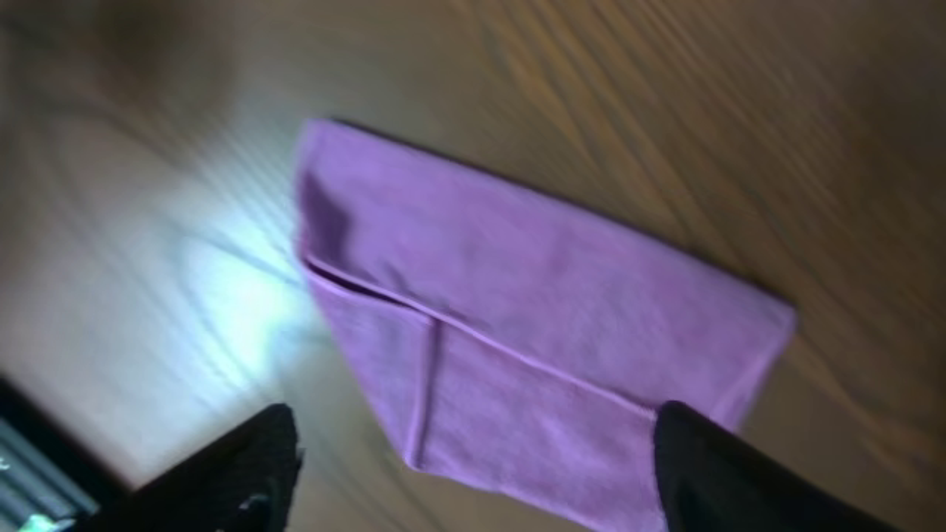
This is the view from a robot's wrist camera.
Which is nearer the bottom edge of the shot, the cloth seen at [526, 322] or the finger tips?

the finger tips

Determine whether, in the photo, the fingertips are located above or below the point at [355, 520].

above

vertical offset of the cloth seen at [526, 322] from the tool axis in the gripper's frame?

down: 8.8 centimeters

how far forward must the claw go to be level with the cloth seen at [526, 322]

roughly 18.8 centimeters

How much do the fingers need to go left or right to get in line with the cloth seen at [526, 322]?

right: 3.5 centimeters

